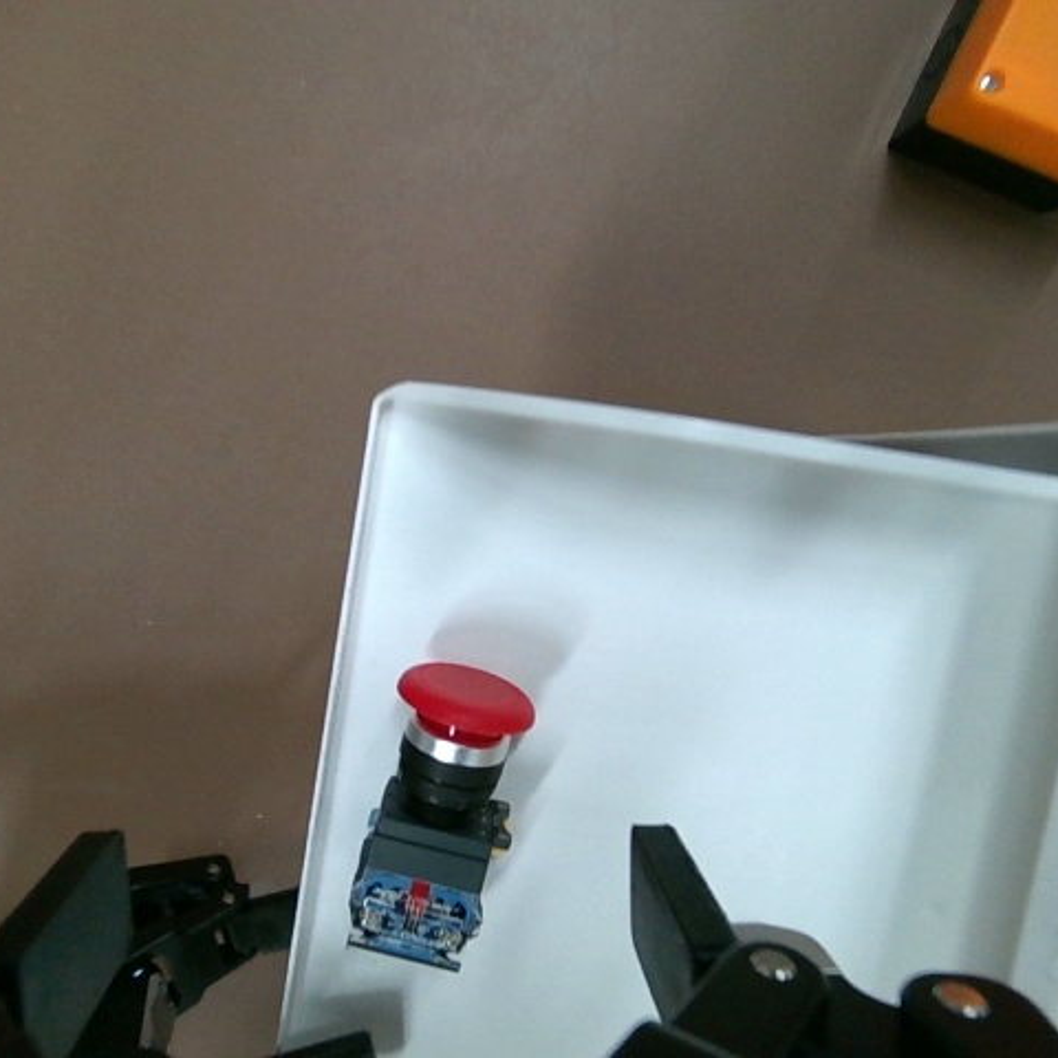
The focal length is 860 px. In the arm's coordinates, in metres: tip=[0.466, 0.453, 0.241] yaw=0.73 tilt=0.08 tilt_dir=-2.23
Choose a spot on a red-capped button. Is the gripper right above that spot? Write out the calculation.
Red-capped button: at (470, 706)
Where the gripper would land: (414, 715)
Error right in the image ≈ 0.016 m
Error up in the image ≈ 0.003 m
Image right, in the arm's axes = (cos(yaw), sin(yaw)) = (cos(0.73), sin(0.73)) = (0.745, 0.667)
Image up, in the arm's axes = (-sin(yaw), cos(yaw)) = (-0.667, 0.745)
Move = error right × image right + error up × image up = 0.016 × (0.745, 0.667) + 0.003 × (-0.667, 0.745) = (0.010, 0.013) m
Target = tip + move = (0.466, 0.453) + (0.010, 0.013) = (0.476, 0.466) m
Length of the move = √(0.010² + 0.013²) = 0.016 m
Lined up (within 0.02 m)? 0.016 < 0.02, so yes
